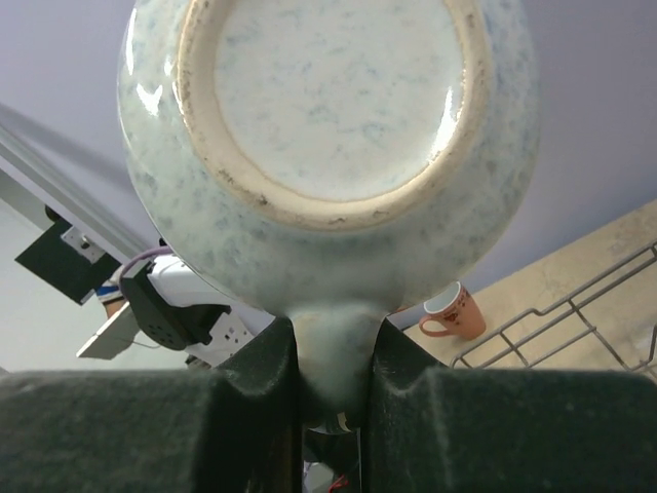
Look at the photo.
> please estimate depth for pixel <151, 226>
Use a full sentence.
Pixel <151, 226> lies at roughly 800 mm from the camera.
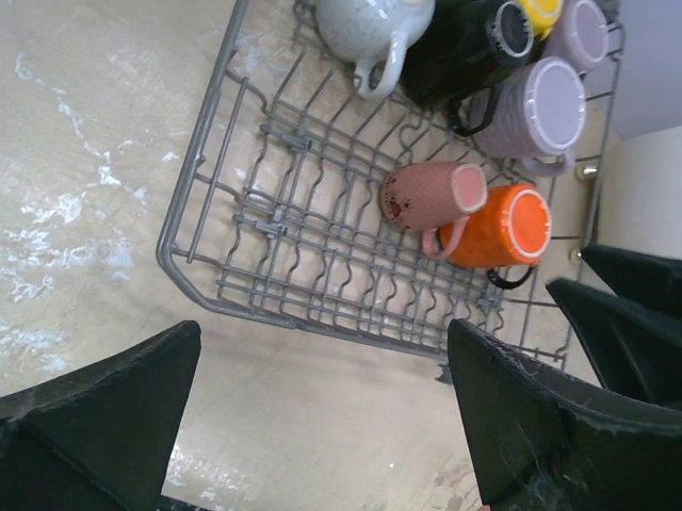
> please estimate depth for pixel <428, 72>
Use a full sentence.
Pixel <428, 72> lies at roughly 407 mm from the camera.
